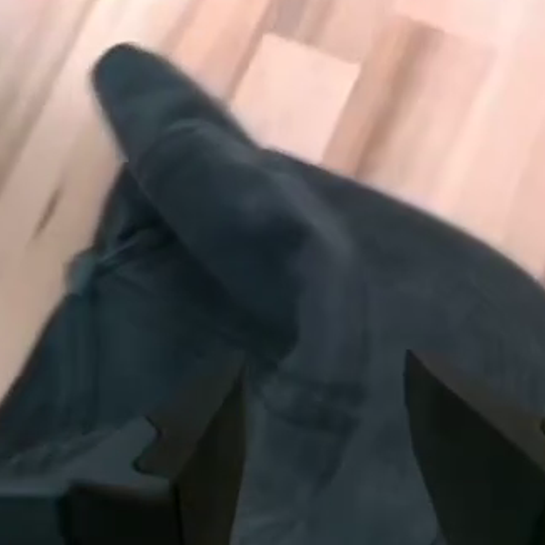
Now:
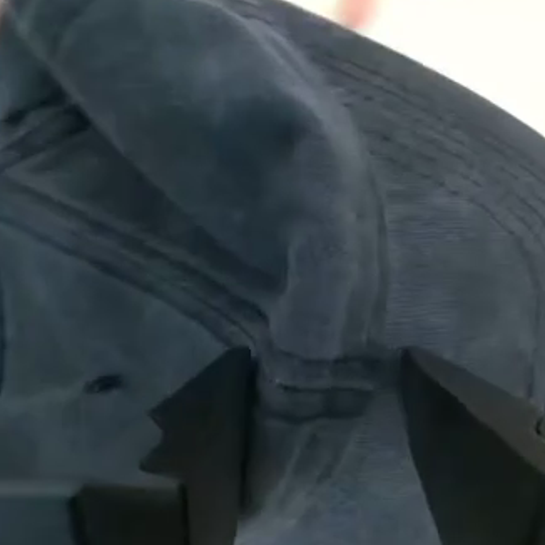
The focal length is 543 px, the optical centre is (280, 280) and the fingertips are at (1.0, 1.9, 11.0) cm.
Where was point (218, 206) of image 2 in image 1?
[254, 289]
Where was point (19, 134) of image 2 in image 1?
[128, 245]
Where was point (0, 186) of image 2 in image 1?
[111, 280]
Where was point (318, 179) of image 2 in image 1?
[317, 266]
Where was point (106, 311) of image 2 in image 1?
[172, 369]
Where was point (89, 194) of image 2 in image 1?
[170, 287]
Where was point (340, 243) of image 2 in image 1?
[333, 306]
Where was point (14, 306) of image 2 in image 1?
[106, 366]
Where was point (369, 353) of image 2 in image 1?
[356, 385]
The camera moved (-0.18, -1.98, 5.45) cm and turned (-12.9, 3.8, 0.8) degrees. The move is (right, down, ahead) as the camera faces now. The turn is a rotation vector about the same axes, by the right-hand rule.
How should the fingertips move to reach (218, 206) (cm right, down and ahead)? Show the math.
Same point in image 1: (254, 289)
Lens distortion: small
Without the rotation = (254, 289) rotated by (12.9, -3.8, -0.8) degrees = (216, 165)
Disparity in y = 165 - 206 = -41 px
Pixels from centre = 165 - 280 = -115 px
Depth = (focal length * move down - pixels from centre * move ahead) / disparity = (543 * (-1.98) - (-115) * 5.45) / (-41) = (-1075.14 - (-626.75)) / (-41) = -448.39 / (-41) = 10.9 cm
Right of the camera = (x - centre x) * depth / focal length = (218 - 280) * 10.9 / 543 = -1.2 cm
Down from the camera = (y - centre y) * depth / focal length = (206 - 280) * 10.9 / 543 = -1.5 cm
Offset = (right, down, depth) - fingertips = (-1.2, -1.5, 10.9) - (1.0, 1.9, 11.0) = (-2.2, -3.4, -0.1) cm
Between the fingers? no
